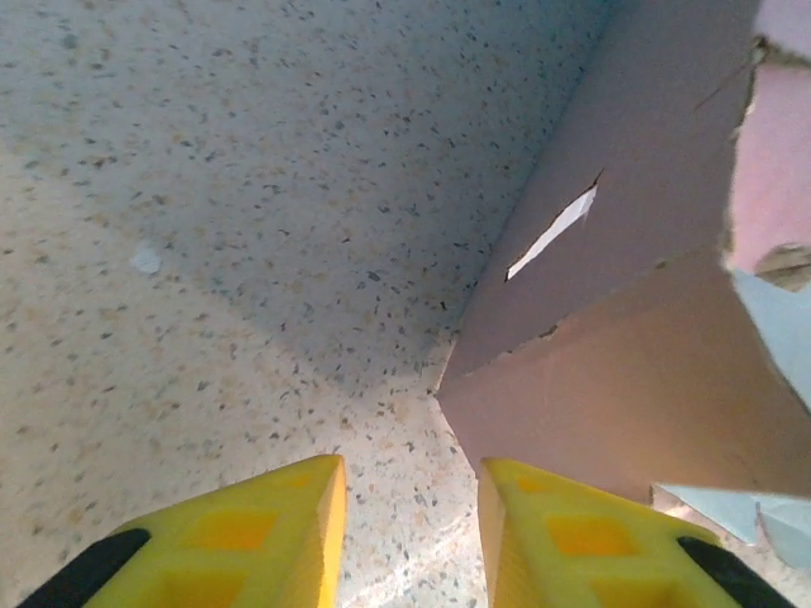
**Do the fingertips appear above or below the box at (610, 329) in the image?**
below

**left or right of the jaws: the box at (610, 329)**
right

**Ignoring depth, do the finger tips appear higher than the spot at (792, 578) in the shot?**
yes

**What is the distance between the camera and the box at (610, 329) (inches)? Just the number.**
3

